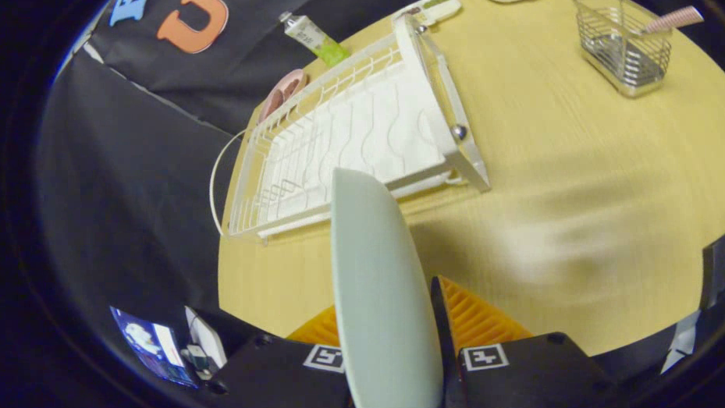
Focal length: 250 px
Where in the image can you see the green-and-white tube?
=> column 313, row 39
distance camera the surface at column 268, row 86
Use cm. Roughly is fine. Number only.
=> 80
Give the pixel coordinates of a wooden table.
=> column 591, row 153
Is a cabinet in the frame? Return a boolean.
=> False
